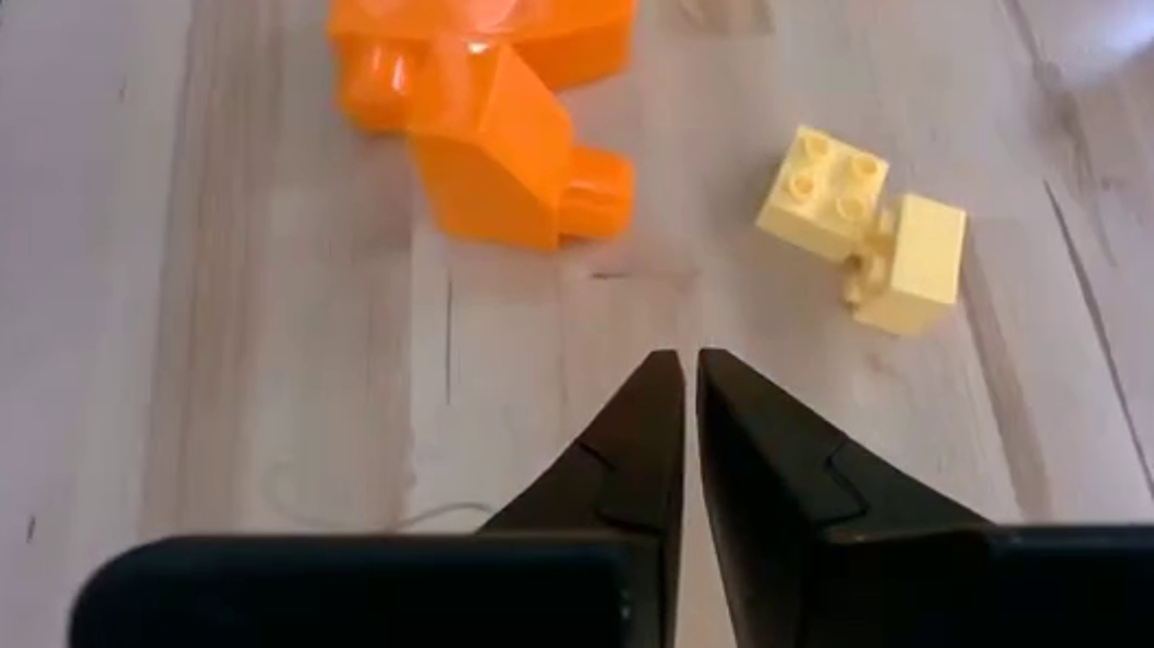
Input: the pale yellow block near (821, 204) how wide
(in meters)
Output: 0.031
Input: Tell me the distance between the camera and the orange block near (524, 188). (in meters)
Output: 0.190
